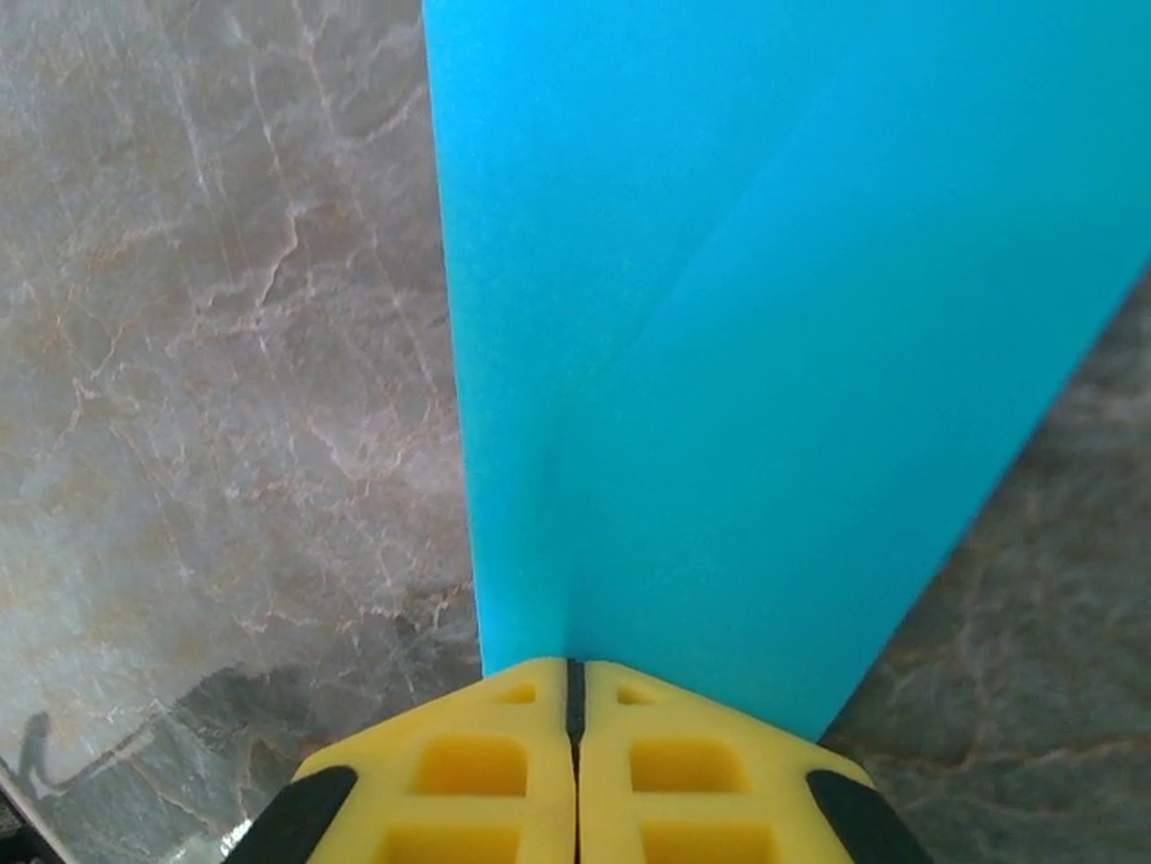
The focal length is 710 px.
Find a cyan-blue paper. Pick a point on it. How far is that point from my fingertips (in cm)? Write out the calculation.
Where the fingertips would meet: at (585, 690), depth ≈ 9.3 cm
Cyan-blue paper: at (788, 256), depth ≈ 6.3 cm
Ahead = object depth - fingertip depth = 6.3 - 9.3 = -3.0 cm
Right of the fingertips ≈ 1.8 cm
Down from the fingertips ≈ -5.0 cm
Distance = √(ahead² + right² + down²) = √((-3.0)² + 1.8² + (-5.0)²) = 6.1 cm
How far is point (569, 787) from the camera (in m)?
0.061
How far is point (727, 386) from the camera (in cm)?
6.9
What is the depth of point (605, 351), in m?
0.077
